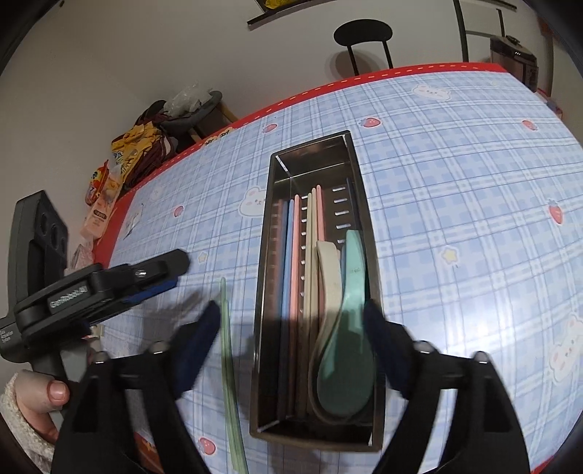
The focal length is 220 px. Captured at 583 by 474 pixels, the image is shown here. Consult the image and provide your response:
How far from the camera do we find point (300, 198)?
10.04 inches

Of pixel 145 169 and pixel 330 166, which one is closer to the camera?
pixel 330 166

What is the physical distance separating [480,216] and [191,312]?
33.9 cm

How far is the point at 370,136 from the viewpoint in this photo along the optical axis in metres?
0.254

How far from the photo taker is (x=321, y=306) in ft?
0.601

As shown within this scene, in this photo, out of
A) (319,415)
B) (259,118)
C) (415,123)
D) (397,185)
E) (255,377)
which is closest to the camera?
(319,415)

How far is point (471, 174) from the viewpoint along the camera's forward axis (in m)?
0.171

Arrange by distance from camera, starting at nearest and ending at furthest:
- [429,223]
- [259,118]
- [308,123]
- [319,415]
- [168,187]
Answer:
1. [319,415]
2. [429,223]
3. [308,123]
4. [259,118]
5. [168,187]

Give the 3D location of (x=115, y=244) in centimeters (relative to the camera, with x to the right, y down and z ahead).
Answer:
(-49.5, 0.5, 49.2)

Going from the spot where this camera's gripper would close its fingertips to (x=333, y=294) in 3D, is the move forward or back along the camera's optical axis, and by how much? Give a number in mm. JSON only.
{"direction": "forward", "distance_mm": 28}

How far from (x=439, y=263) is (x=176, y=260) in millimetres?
206

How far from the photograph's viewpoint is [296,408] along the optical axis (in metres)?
0.151

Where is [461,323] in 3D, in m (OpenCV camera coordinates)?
(0.134, 0.064, 0.129)

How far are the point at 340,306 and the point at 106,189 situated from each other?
915 mm

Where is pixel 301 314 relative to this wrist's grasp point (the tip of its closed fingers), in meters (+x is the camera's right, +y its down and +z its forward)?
(0.009, 0.028, 0.064)

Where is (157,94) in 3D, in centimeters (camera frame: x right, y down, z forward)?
(-76.2, -85.0, 91.1)

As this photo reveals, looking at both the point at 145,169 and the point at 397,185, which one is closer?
the point at 397,185

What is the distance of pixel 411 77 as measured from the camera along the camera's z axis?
0.278 m

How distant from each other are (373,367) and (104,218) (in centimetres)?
91.7

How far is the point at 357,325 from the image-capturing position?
0.138 metres

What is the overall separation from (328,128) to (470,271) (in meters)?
0.262

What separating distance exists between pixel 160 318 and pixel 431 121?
0.468 m

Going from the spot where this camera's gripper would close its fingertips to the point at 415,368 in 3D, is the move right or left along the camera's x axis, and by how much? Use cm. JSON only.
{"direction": "right", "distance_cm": 4.5}

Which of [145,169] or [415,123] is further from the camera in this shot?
[145,169]

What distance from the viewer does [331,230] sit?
8.60 inches

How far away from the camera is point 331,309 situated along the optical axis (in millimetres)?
152

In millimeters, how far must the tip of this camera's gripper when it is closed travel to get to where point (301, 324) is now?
69
